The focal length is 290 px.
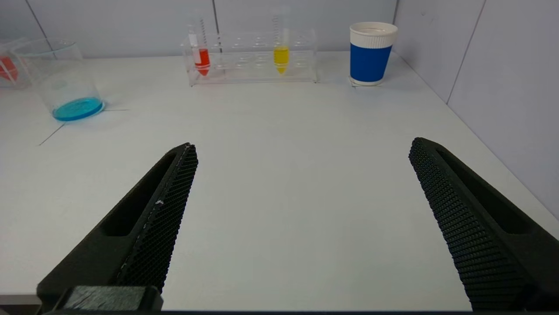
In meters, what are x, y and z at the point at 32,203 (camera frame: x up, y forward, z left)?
(-0.045, 0.301, 0.266)

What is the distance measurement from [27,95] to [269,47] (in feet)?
1.592

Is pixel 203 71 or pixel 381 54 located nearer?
pixel 381 54

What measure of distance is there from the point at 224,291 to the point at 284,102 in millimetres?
320

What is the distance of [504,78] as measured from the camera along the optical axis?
326 mm

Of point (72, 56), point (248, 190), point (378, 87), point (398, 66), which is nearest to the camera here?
point (248, 190)

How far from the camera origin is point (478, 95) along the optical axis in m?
0.369

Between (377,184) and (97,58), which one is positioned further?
(97,58)

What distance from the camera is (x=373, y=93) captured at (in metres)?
0.483

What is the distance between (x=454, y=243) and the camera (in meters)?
0.090

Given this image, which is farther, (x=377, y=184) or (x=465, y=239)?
(x=377, y=184)

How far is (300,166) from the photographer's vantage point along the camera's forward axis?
1.099 ft

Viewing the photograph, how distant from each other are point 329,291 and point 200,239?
121 millimetres

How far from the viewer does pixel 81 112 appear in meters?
0.439

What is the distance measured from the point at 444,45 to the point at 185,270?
483 mm

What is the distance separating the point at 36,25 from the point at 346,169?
0.765 meters

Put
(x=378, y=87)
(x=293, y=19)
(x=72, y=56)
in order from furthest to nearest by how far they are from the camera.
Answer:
1. (x=293, y=19)
2. (x=378, y=87)
3. (x=72, y=56)

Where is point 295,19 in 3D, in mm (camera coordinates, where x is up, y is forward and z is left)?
(316, 634, -30)

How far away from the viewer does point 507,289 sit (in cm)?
6.8

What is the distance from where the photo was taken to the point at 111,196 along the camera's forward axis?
11.99 inches

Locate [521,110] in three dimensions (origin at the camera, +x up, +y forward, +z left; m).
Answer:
(0.055, 0.302, -0.257)

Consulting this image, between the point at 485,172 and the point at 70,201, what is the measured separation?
456 millimetres

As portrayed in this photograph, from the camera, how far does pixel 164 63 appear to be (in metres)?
0.627
